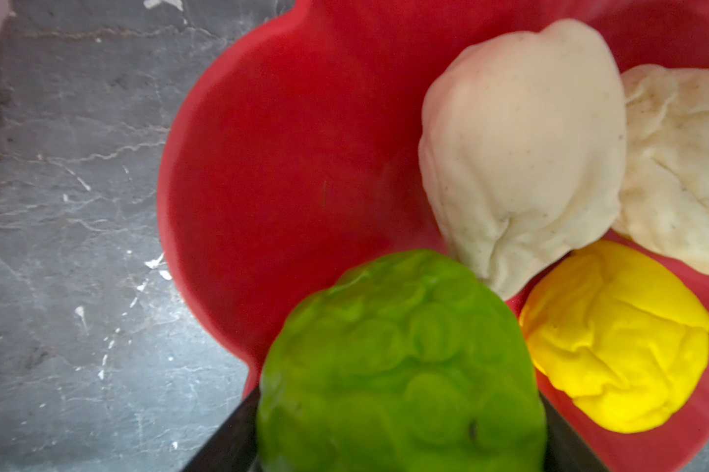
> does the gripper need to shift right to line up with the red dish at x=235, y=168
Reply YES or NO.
NO
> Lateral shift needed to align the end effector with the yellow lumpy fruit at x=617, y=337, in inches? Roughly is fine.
Estimate: 3 in right.
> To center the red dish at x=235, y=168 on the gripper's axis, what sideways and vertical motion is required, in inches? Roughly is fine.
It's 2 in left and 2 in up in the gripper's frame.
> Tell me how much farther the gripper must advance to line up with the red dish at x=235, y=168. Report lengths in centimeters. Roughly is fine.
I'd say 2 cm.
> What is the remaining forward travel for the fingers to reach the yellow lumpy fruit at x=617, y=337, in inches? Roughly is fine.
Something like 1 in.
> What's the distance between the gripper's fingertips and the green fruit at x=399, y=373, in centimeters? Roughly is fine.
3 cm from the fingertips.
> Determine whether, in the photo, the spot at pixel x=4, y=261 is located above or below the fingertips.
The spot at pixel x=4, y=261 appears above the fingertips in the photo.
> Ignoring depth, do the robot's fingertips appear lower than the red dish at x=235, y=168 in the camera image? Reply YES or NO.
YES.
